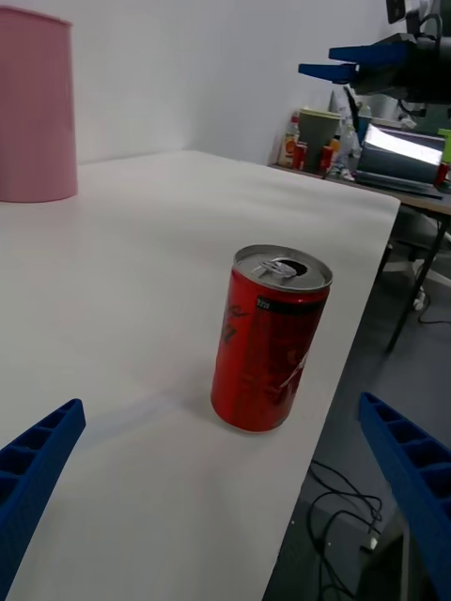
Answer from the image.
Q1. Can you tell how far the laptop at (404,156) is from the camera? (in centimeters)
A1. It's roughly 171.5 cm from the lens.

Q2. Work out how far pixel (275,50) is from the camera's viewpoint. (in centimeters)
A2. That's 131.9 cm.

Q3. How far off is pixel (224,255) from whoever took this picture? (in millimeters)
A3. Roughly 448 mm from the viewpoint.

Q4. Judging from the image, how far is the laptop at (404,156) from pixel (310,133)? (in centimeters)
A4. 46.1 cm or so.

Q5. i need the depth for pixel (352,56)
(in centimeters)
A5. Pixel (352,56) sits about 48.3 cm away.

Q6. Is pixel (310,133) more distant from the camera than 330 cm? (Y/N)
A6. N.

